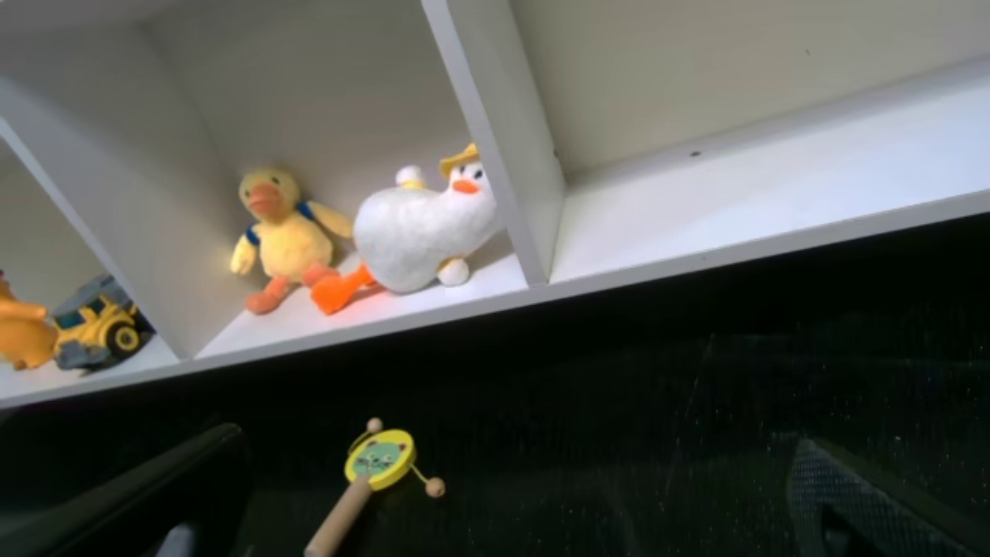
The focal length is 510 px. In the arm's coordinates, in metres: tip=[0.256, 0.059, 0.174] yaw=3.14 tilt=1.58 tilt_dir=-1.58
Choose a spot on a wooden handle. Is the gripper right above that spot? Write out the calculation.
Wooden handle: at (341, 517)
Where the gripper would land: below the picture
Error right in the picture ~ -0.163 m
Error up in the picture ~ 0.136 m
Picture right, in the arm's axes = (cos(yaw), sin(yaw)) = (cos(3.14), sin(3.14)) = (-1.000, 0.002)
Picture up, in the arm's axes = (-sin(yaw), cos(yaw)) = (-0.002, -1.000)
Move = error right * picture right + error up * picture up = -0.163 * (-1.000, 0.002) + 0.136 * (-0.002, -1.000) = (0.163, -0.136) m
New position = tip + move = (0.256, 0.059) + (0.163, -0.136) = (0.419, -0.077) m
Distance to move = sqrt(0.163**2 + (-0.136)**2) = 0.212 m
Lined up (within 0.02 m)? 0.212 >= 0.02, so no
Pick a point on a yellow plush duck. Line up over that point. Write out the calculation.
Yellow plush duck: at (282, 234)
Where the gripper would land: below the picture
Error right in the picture ~ -0.221 m
Error up in the picture ~ 0.352 m
Picture right, in the arm's axes = (cos(yaw), sin(yaw)) = (cos(3.14), sin(3.14)) = (-1.000, 0.002)
Picture up, in the arm's axes = (-sin(yaw), cos(yaw)) = (-0.002, -1.000)
Move = error right * picture right + error up * picture up = -0.221 * (-1.000, 0.002) + 0.352 * (-0.002, -1.000) = (0.220, -0.352) m
New position = tip + move = (0.256, 0.059) + (0.220, -0.352) = (0.476, -0.293) m
Distance to move = sqrt(0.220**2 + (-0.352)**2) = 0.415 m
Lined up already (within 0.02 m)? 0.415 >= 0.02, so no
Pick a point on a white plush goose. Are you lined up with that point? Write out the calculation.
White plush goose: at (418, 229)
Where the gripper would land: below the picture
Error right in the picture ~ -0.070 m
Error up in the picture ~ 0.247 m
Picture right, in the arm's axes = (cos(yaw), sin(yaw)) = (cos(3.14), sin(3.14)) = (-1.000, 0.002)
Picture up, in the arm's axes = (-sin(yaw), cos(yaw)) = (-0.002, -1.000)
Move = error right * picture right + error up * picture up = -0.070 * (-1.000, 0.002) + 0.247 * (-0.002, -1.000) = (0.070, -0.247) m
New position = tip + move = (0.256, 0.059) + (0.070, -0.247) = (0.326, -0.188) m
Distance to move = sqrt(0.070**2 + (-0.247)**2) = 0.257 m
Lined up (within 0.02 m)? 0.257 >= 0.02, so no
